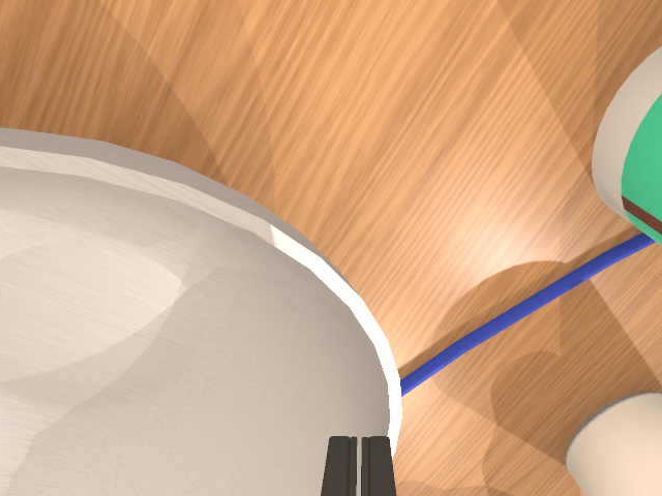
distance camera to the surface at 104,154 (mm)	82
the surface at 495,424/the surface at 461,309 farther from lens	surface at 495,424
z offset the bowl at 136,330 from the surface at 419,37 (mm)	25
